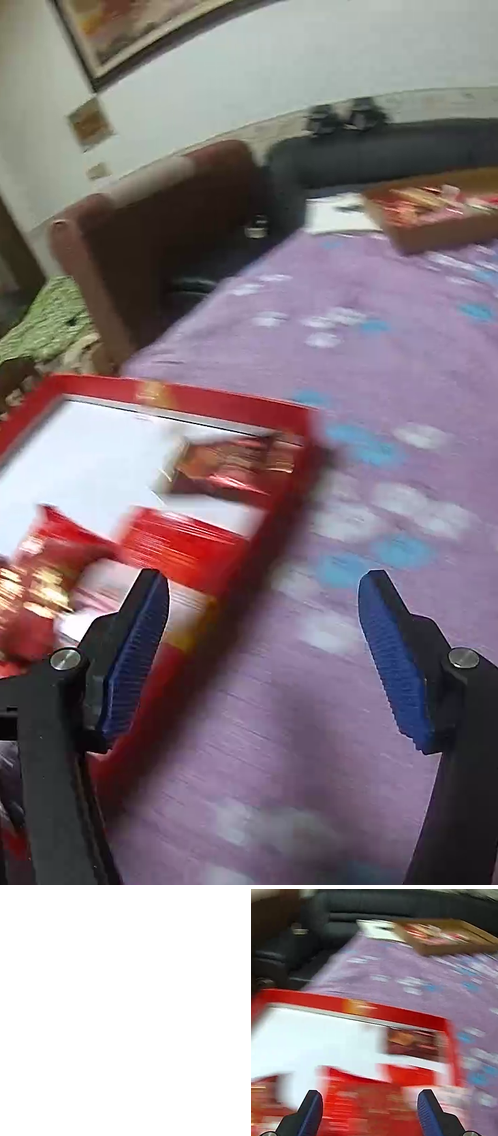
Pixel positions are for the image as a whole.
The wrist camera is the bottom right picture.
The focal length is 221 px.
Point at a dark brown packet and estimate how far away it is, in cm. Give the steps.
Pixel: (412, 1043)
Endpoints: (385, 1040), (443, 1047)
Size in pixels = sqrt((443 - 385)^2 + (1047 - 1040)^2) = 58 px
True size: about 7.1 cm
Distance = focal length * true size / size in pixels = 221 * 7.1 / 58 = 27.1 cm
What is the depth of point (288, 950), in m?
1.19
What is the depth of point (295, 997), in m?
0.30
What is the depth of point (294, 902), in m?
1.45
